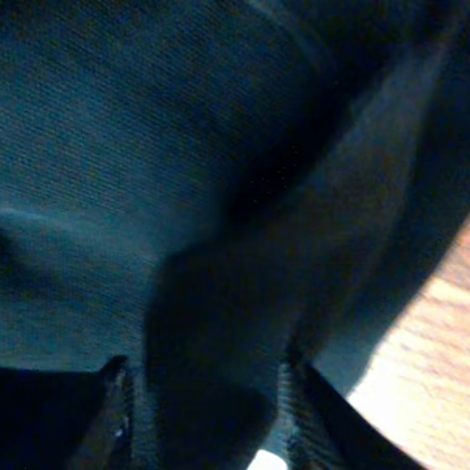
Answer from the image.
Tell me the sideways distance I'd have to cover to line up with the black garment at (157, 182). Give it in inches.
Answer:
0.5 left
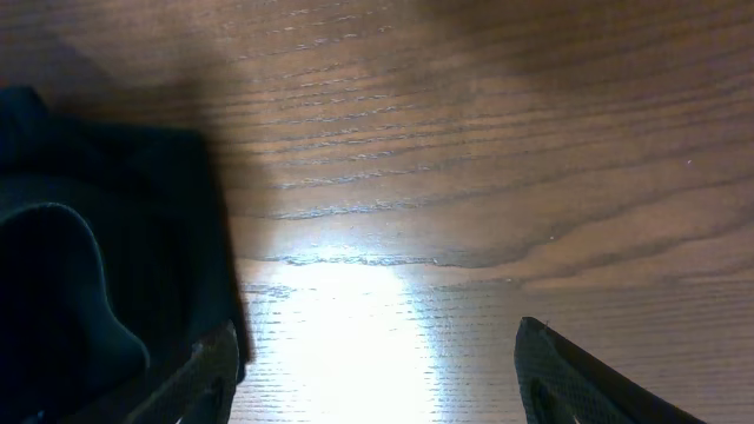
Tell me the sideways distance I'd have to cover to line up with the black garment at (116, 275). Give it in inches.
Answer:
4.1 left
